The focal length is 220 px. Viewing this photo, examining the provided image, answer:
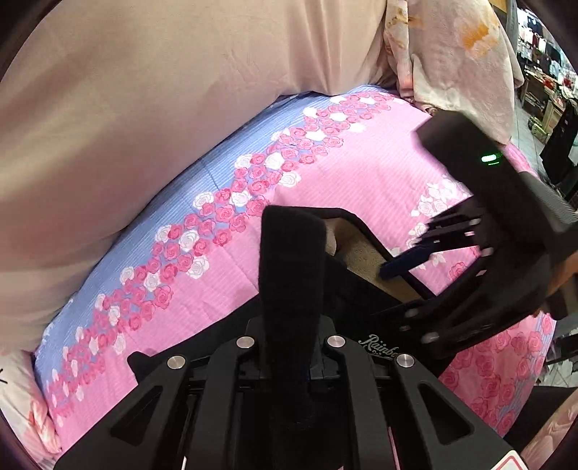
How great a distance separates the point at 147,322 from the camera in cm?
24.8

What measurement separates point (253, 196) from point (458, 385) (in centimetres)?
36.1

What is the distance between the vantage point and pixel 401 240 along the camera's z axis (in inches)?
9.60

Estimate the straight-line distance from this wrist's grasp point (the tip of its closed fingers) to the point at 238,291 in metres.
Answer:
0.137

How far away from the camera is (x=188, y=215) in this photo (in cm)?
32.9

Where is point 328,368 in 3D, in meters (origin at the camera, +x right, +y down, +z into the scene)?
(0.013, 0.046, 0.071)

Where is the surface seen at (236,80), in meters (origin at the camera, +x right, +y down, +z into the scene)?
(-0.083, -0.246, 0.267)

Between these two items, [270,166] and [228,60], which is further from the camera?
[270,166]

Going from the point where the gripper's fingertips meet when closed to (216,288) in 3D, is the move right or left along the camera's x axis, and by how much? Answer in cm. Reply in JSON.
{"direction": "left", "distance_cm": 9.1}

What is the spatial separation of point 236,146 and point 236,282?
0.863ft

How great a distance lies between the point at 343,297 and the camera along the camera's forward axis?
18.8cm

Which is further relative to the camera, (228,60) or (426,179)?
(426,179)

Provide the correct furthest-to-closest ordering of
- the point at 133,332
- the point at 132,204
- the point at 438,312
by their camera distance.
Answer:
the point at 132,204, the point at 133,332, the point at 438,312

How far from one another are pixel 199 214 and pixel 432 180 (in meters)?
0.363

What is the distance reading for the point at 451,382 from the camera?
0.152 metres

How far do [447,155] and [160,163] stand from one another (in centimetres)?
34.0

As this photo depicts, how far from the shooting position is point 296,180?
32.5 centimetres

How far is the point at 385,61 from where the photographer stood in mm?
411

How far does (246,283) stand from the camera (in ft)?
0.835

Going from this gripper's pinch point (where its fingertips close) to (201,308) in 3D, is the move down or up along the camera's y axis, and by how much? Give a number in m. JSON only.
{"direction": "down", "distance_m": 0.045}

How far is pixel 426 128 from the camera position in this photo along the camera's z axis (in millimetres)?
69

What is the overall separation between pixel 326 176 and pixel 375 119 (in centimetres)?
20.3

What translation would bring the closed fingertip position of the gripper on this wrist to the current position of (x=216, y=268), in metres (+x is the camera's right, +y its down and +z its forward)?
(-0.095, -0.002, 0.143)

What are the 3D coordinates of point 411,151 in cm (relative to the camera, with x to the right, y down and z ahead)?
(20.6, -15.6, 32.0)

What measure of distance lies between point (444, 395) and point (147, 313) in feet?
1.083

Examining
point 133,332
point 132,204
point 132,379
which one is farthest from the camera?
point 132,204

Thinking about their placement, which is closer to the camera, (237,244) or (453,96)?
(237,244)
